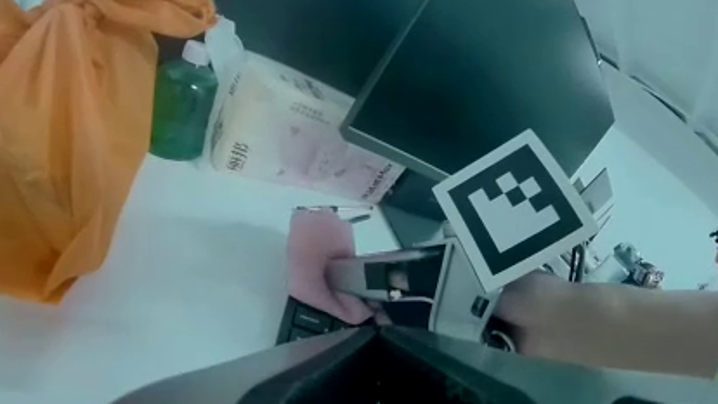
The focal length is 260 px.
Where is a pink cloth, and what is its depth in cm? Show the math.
Location: (319, 238)
Opposite edges: (308, 212), (334, 315)
Size in pixels = √((334 − 308)² + (315 − 212)²) = 106 px
True size ≈ 9.1 cm
Distance from the camera = focal length × true size ÷ size in pixels = 260 × 9.1 ÷ 106 = 22.3 cm
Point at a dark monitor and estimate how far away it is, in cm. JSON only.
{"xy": [493, 59], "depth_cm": 27.2}
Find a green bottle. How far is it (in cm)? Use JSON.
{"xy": [186, 91], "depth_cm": 22.6}
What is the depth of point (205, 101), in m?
0.24
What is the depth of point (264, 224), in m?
0.27
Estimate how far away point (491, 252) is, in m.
0.12
